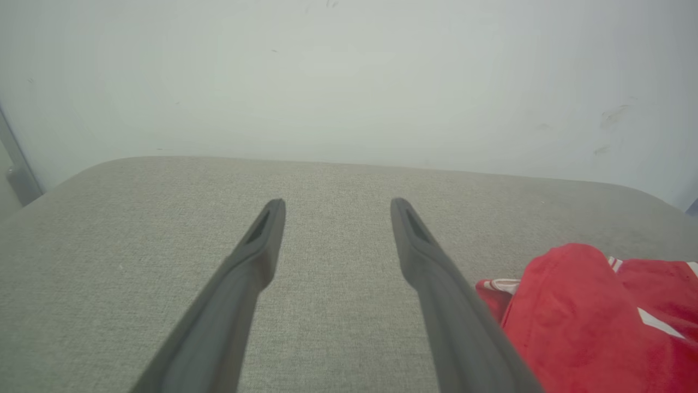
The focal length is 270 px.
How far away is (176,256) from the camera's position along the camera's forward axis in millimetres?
251

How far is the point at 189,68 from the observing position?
0.523m

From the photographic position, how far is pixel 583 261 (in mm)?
194

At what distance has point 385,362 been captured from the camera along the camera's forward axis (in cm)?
19.0

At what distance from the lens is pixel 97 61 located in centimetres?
50.3

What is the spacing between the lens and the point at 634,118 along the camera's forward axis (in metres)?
0.636

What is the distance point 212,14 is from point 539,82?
69.6 centimetres

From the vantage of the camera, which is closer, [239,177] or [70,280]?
[70,280]

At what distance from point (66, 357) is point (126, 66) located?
1.815 ft

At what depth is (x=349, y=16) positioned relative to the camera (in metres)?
0.496

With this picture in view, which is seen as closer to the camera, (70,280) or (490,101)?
(70,280)

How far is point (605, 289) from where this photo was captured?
0.179 m

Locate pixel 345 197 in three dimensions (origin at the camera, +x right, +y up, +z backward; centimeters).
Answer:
(0.0, -1.2, -36.1)

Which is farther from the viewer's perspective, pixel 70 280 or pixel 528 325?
pixel 70 280

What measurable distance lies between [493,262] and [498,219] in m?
0.092

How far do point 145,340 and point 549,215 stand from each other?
0.482 meters

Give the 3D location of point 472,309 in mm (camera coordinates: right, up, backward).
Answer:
(30, -29, -62)

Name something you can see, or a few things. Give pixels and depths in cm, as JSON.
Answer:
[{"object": "red mound", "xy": [588, 322], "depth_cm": 17.2}]
